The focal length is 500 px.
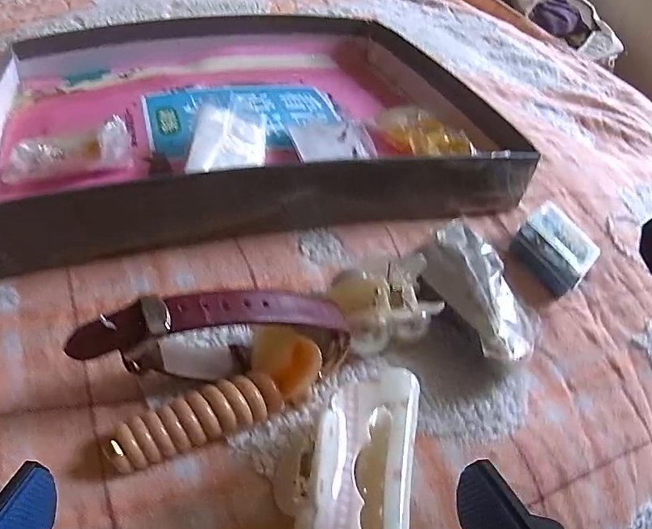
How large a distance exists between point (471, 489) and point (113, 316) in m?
0.11

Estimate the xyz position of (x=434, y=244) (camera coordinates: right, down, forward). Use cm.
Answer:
(5.1, -1.0, 22.9)

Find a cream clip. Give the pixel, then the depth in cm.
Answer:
(375, 303), 19.5 cm

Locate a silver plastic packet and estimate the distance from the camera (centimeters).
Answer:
(476, 291), 20.6 centimeters

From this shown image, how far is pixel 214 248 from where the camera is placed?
0.22 meters

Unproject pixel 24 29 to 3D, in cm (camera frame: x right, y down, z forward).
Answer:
(-29.9, -26.1, 40.9)

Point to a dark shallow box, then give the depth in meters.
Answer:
(238, 207), 0.213 meters

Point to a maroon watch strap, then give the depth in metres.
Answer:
[222,316], 0.151 metres

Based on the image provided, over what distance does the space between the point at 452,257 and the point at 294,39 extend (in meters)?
0.27

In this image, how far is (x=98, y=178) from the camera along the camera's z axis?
23.9 cm

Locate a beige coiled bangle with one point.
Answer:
[190, 428]

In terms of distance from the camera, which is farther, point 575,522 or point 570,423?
point 570,423

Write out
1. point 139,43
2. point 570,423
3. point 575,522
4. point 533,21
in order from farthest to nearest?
point 533,21 > point 139,43 > point 570,423 > point 575,522

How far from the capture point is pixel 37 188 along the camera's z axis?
22.6cm

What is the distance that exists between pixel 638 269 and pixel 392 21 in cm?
40.0

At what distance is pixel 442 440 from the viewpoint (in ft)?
0.59

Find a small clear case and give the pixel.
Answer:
(554, 247)

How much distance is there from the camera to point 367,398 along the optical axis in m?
0.16

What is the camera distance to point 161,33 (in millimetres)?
347

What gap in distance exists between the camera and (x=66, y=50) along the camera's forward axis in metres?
0.32

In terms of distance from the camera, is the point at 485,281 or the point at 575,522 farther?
the point at 485,281

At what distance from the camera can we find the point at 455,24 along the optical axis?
23.14 inches

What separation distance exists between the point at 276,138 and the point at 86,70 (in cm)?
18.0
